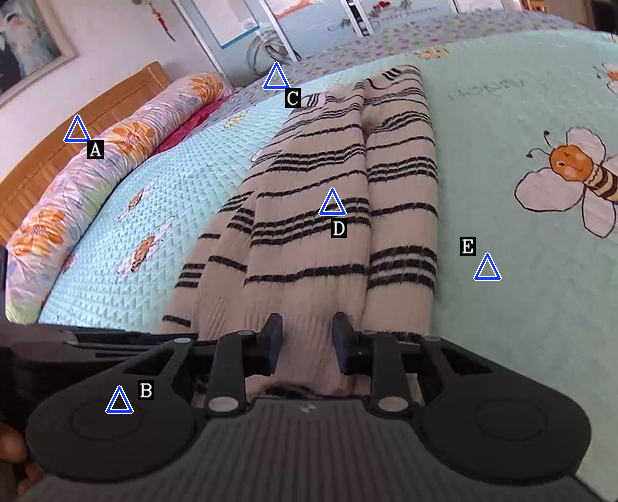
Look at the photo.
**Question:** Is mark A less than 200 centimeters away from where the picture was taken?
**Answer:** yes

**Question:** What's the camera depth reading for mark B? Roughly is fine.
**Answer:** about 5 centimeters

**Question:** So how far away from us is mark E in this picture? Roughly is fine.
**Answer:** about 15 centimeters

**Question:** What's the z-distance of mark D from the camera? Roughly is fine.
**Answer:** about 21 centimeters

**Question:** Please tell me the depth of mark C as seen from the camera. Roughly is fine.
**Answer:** about 119 centimeters

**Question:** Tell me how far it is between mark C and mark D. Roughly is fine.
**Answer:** about 128 centimeters

